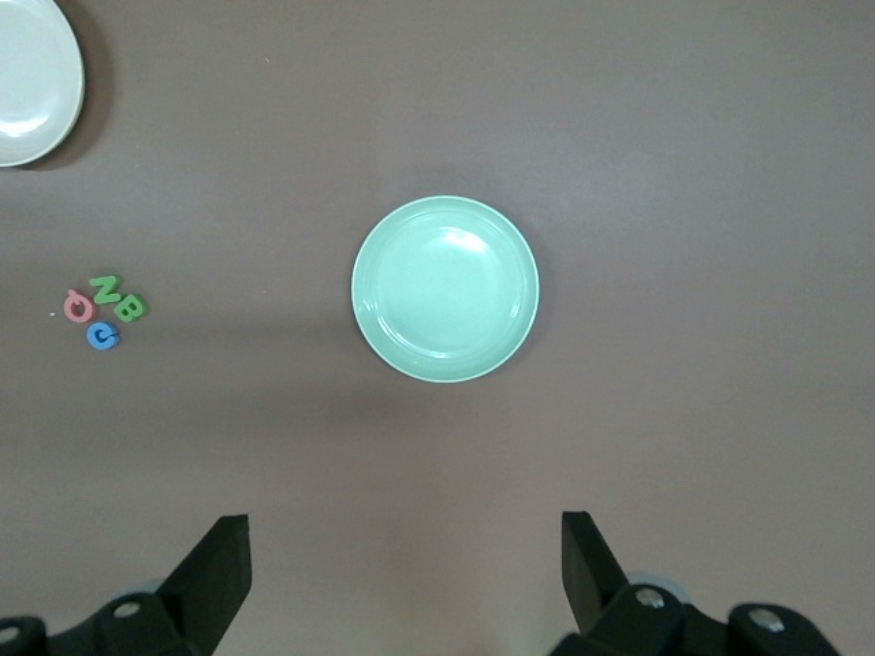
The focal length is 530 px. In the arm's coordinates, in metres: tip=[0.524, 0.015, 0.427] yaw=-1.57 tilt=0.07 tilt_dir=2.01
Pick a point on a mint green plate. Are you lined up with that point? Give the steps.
Mint green plate: at (445, 274)
Going straight down, the gripper lands at: (453, 327)
Offset right in the image ~ -0.008 m
Offset up in the image ~ 0.058 m
Image right, in the arm's axes = (cos(yaw), sin(yaw)) = (cos(-1.57), sin(-1.57)) = (0.001, -1.000)
Image up, in the arm's axes = (-sin(yaw), cos(yaw)) = (1.000, 0.001)
Move = offset right * image right + offset up * image up = -0.008 * (0.001, -1.000) + 0.058 * (1.000, 0.001) = (0.058, 0.008) m
Goal = tip + move = (0.524, 0.015) + (0.058, 0.008) = (0.582, 0.023) m
Distance to move = sqrt(0.058**2 + 0.008**2) = 0.059 m
Lined up (within 0.02 m)? 0.059 >= 0.02, so no
